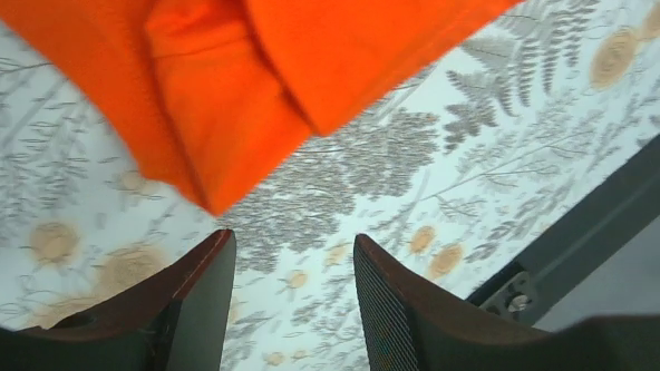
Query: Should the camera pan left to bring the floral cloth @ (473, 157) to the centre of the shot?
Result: no
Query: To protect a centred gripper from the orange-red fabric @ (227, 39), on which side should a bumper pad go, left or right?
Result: left
